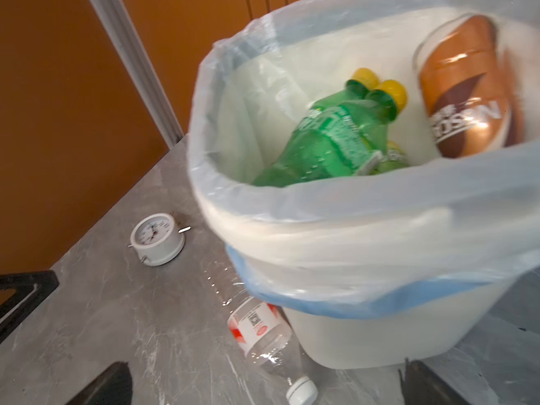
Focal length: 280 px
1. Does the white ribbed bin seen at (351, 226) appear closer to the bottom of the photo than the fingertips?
No.
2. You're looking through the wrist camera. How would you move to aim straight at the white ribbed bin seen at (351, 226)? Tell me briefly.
32 millimeters to the right and 40 millimeters up.
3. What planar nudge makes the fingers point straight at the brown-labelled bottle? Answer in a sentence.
That's 141 millimeters to the right and 66 millimeters up.
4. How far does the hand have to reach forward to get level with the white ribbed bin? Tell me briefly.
Roughly 27 millimeters.
